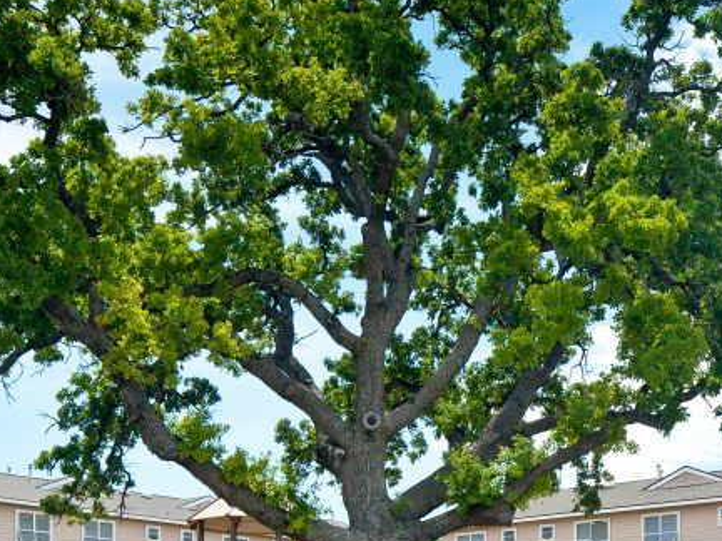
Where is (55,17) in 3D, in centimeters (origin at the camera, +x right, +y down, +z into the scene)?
(-500, -414, 2319)

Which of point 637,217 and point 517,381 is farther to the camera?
point 517,381

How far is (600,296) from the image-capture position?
850 inches

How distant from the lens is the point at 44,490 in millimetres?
60792

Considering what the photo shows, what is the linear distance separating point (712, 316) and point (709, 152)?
3.55m

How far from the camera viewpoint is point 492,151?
78.1 ft

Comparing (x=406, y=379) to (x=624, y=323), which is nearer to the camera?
(x=624, y=323)

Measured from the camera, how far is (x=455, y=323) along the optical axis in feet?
88.4

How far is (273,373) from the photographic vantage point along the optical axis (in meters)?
24.2

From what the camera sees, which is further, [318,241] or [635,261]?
[318,241]

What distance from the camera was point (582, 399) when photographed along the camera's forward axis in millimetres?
22541

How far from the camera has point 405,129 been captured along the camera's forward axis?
2380cm

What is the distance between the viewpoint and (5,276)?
2078 cm

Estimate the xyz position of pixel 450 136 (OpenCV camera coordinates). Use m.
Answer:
(1.51, -2.26, 23.30)

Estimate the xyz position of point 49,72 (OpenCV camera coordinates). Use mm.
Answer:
(-4954, -3135, 22419)

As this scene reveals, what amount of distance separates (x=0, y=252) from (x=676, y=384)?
11082mm

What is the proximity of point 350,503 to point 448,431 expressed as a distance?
304 cm

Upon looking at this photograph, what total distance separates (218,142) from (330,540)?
22.9 ft

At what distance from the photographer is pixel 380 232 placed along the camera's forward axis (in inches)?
957

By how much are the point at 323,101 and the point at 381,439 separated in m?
5.98

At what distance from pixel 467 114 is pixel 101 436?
9.94 metres
